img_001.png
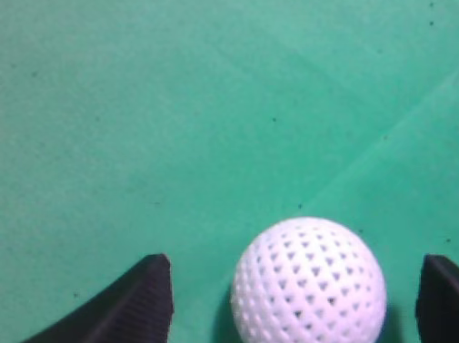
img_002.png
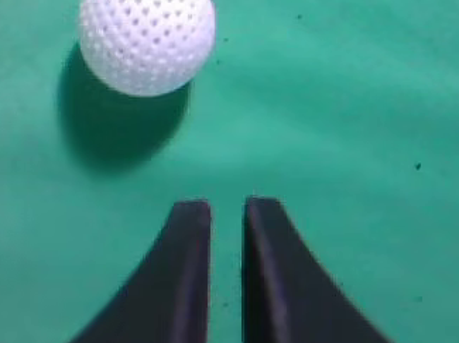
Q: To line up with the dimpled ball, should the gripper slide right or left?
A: Left.
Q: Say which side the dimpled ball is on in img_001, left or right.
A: Right.
